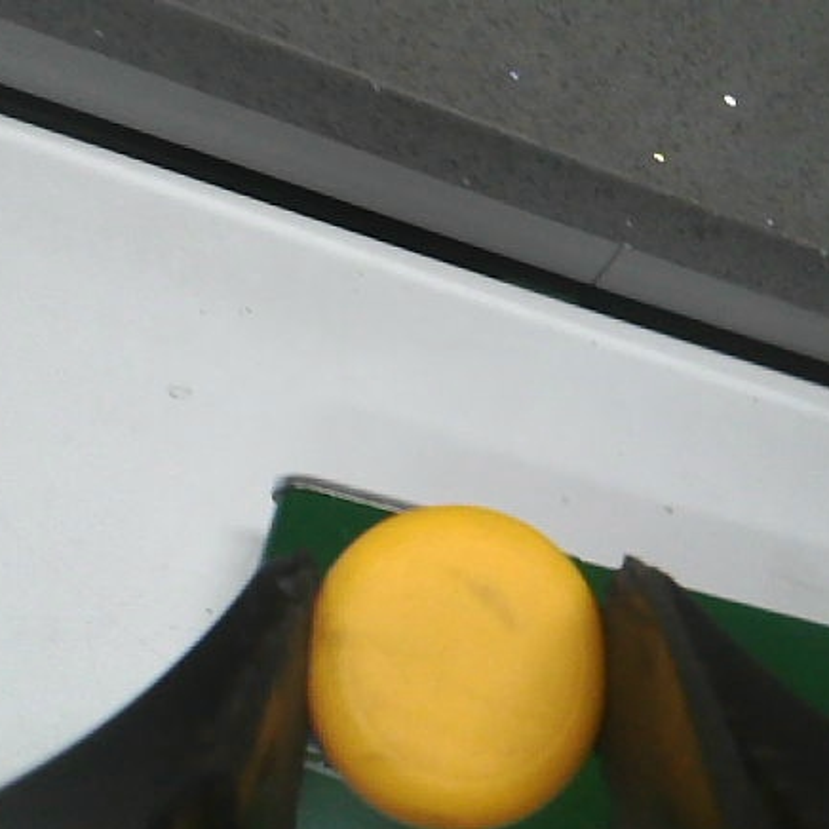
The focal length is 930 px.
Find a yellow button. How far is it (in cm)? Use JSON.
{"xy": [455, 651], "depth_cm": 11.4}
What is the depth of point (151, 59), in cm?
39.6
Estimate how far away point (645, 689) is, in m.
0.10
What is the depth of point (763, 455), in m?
0.48
